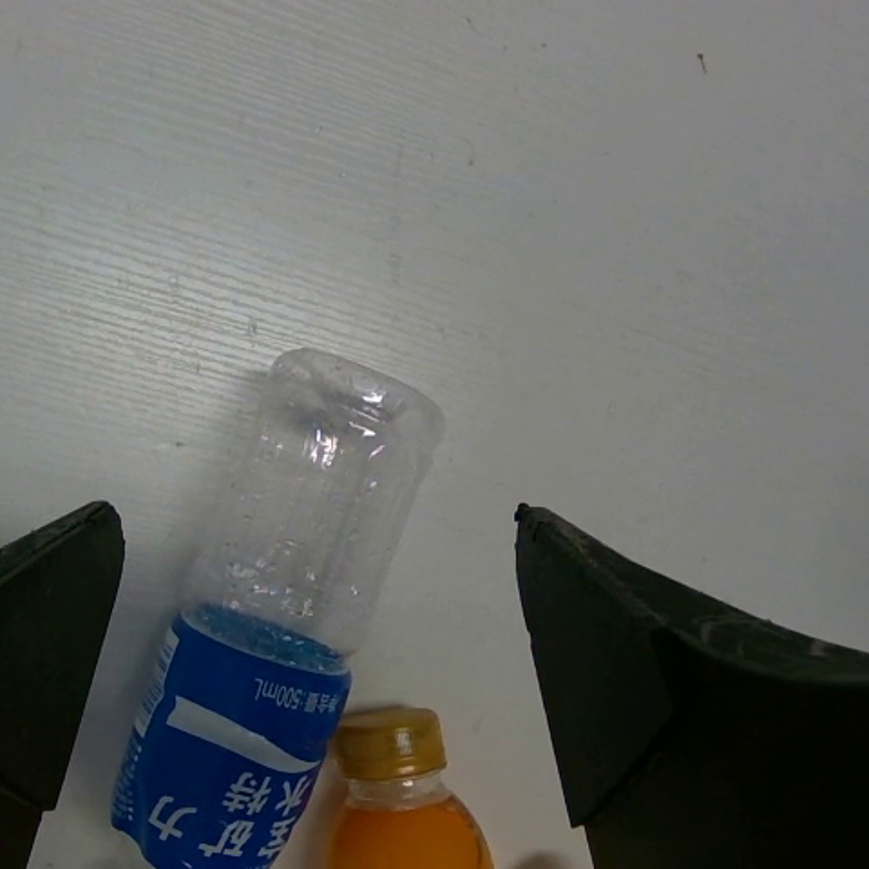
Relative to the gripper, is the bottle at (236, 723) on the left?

Yes

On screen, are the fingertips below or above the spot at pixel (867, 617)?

In the photo, the fingertips are above the spot at pixel (867, 617).

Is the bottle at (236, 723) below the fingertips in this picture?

Yes.

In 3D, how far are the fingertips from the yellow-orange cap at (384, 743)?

I estimate 144 mm.

